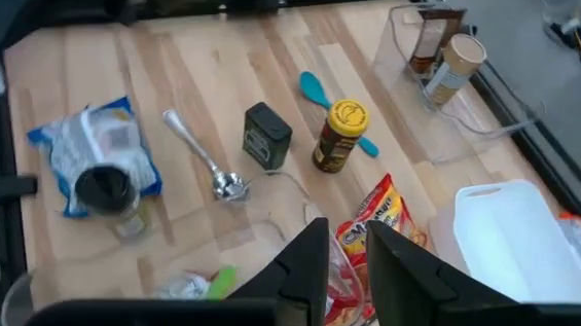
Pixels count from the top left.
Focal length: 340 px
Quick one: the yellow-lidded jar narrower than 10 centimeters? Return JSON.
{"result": true}
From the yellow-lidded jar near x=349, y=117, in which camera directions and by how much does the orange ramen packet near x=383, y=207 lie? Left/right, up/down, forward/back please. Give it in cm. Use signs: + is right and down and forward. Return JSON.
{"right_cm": 4.2, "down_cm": 10.6, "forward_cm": 0.9}
